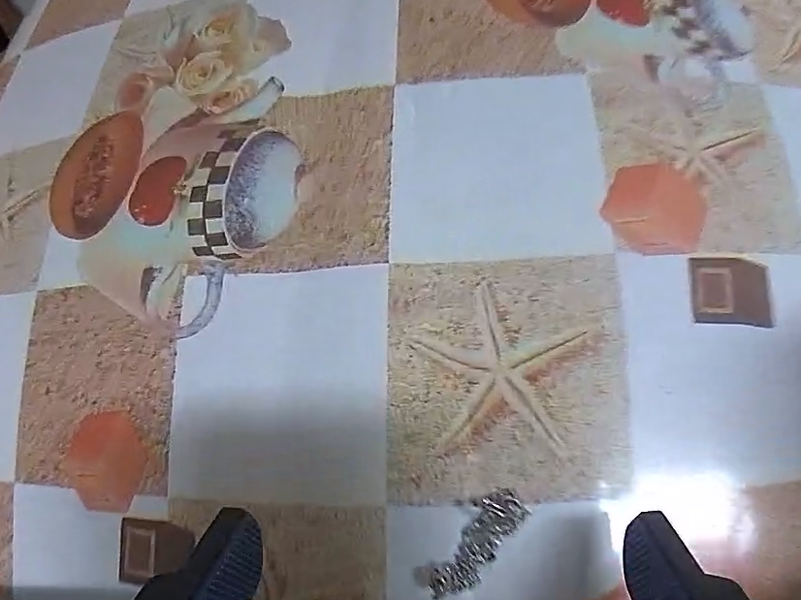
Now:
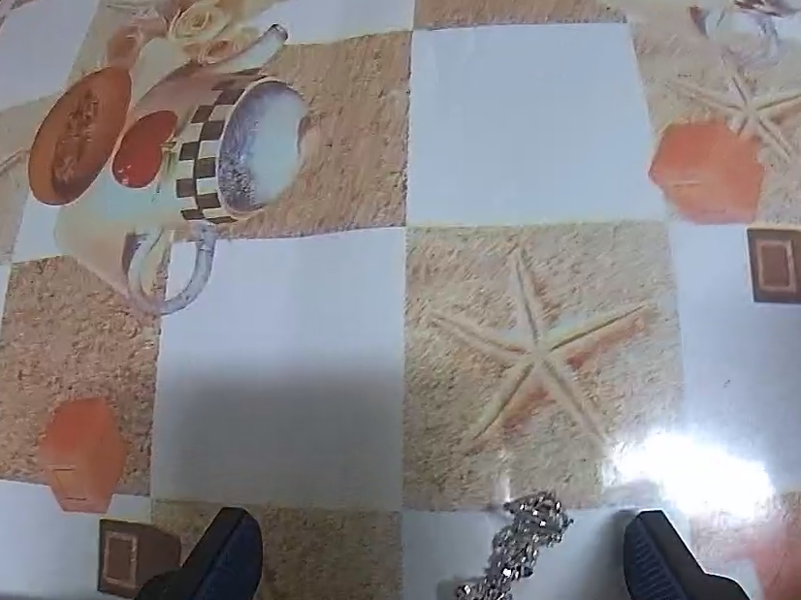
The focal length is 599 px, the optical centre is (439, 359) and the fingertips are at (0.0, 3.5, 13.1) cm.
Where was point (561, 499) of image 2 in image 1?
[520, 495]
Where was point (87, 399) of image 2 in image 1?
[110, 413]
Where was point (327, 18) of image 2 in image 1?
[318, 71]
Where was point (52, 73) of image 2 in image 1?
[68, 114]
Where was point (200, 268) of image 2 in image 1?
[210, 298]
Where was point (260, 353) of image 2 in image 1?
[261, 373]
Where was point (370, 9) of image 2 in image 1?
[357, 62]
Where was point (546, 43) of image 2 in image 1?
[513, 94]
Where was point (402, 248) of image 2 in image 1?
[385, 282]
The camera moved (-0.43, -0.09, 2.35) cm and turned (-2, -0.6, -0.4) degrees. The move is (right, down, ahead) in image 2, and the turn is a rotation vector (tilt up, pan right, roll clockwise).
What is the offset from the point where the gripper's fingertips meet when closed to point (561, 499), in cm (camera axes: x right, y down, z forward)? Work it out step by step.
In image 1: (520, 495)
Lens distortion: small
Without the rotation = (520, 495) rotated by (2, 0.6, 0.4) degrees = (525, 474)
Shift in x = 525 - 561 = -36 px
Pixels from centre = 525 - 439 = 86 px
Depth = (focal length × move right - pixels from centre × move ahead) / shift = (599 × (-0.43) - 86 × 2.35) / (-36) = (-257.57 - 202.1) / (-36) = -459.67 / (-36) = 12.8 cm
Right of the camera = (x - centre x) × depth / focal length = (561 - 439) × 12.8 / 599 = 2.6 cm
Down from the camera = (y - centre y) × depth / focal length = (499 - 359) × 12.8 / 599 = 3.0 cm
Offset = (right, down, depth) - fingertips = (2.6, 3.0, 12.8) - (0.0, 3.5, 13.1) = (2.6, -0.5, -0.3) cm
Would the fingertips close on that exact spot? maybe
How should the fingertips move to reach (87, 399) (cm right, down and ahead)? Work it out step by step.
In image 1: (110, 413)
Lens distortion: too large to triangulate
Depth by eye ≈ 14.0 cm
Right of the camera ≈ -9.4 cm
Down from the camera ≈ 1.1 cm
Offset = (right, down, depth) - fingertips = (-9.4, 1.1, 14.0) - (0.0, 3.5, 13.1) = (-9.4, -2.4, 0.9) cm
Would the fingertips close on that exact spot? no
